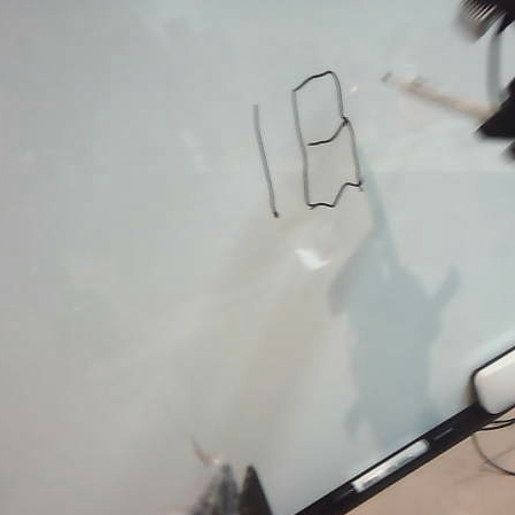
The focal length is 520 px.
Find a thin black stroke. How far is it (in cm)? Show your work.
Pixel: (346, 123)
Edge pixels: (317, 74), (335, 206)
Apparent span = sqrt((335 - 317)^2 + (206 - 74)^2) = 133 px
True span ≈ 13.2 cm
Distance = focal length * true span / apparent span = 520 * 13.2 / 133 = 51.6 cm
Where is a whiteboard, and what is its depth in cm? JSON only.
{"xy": [119, 306], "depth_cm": 49.0}
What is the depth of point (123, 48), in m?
0.444
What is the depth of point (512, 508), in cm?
132.5
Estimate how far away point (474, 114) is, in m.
0.448
